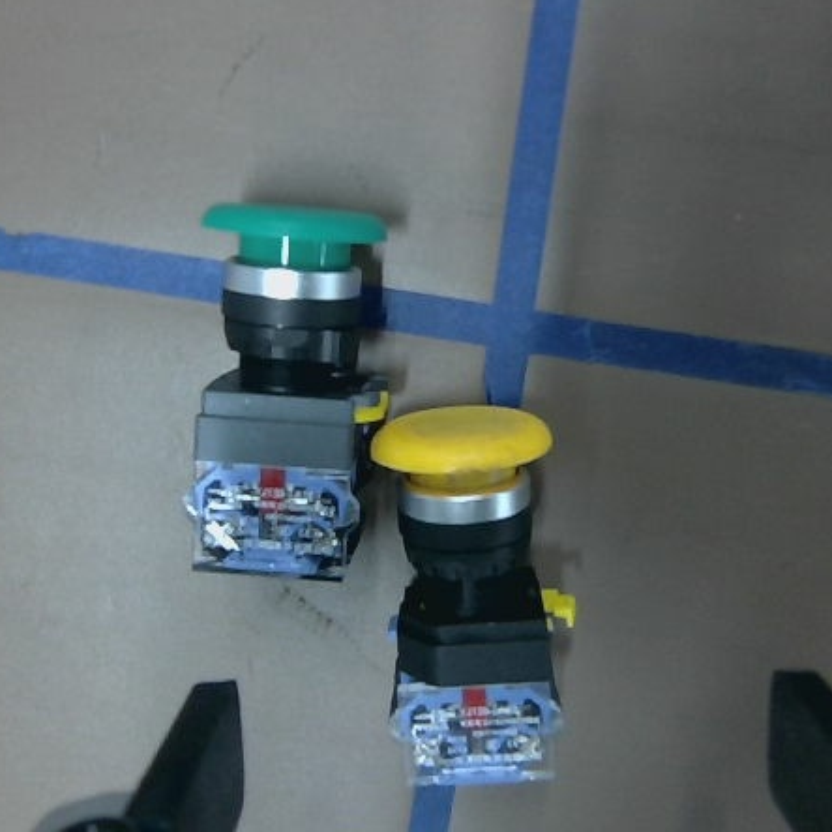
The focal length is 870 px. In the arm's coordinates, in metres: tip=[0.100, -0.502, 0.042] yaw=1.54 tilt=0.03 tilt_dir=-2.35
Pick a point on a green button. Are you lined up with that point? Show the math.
Green button: pixel (282, 237)
Where the gripper would land: (492, 649)
Offset right in the image ~ -0.041 m
Offset up in the image ~ 0.086 m
Image right, in the arm's axes = (cos(yaw), sin(yaw)) = (cos(1.54), sin(1.54)) = (0.031, 1.000)
Image up, in the arm's axes = (-sin(yaw), cos(yaw)) = (-1.000, 0.031)
Move = offset right * image right + offset up * image up = -0.041 * (0.031, 1.000) + 0.086 * (-1.000, 0.031) = (-0.087, -0.038) m
New position = tip + move = (0.100, -0.502) + (-0.087, -0.038) = (0.013, -0.540) m
Length of the move = sqrt((-0.087)**2 + (-0.038)**2) = 0.095 m
Lined up (within 0.02 m)? 0.095 >= 0.02, so no
